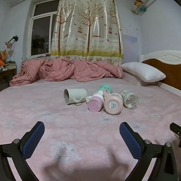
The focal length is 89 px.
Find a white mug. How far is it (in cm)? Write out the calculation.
Location: (75, 96)
Endpoints: (63, 96), (87, 96)
Apparent span = 87 - 63 = 24 px
True span ≈ 13.2 cm
Depth = focal length · true span / apparent span = 89 · 13.2 / 24 = 48.9 cm
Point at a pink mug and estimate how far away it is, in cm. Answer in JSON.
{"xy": [113, 104], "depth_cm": 35.3}
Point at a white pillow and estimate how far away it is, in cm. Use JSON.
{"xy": [142, 71], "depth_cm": 81.7}
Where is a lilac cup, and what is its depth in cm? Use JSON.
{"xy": [95, 103], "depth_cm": 38.5}
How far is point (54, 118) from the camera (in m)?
0.328
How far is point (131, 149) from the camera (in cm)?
6.7
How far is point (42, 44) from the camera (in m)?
1.389
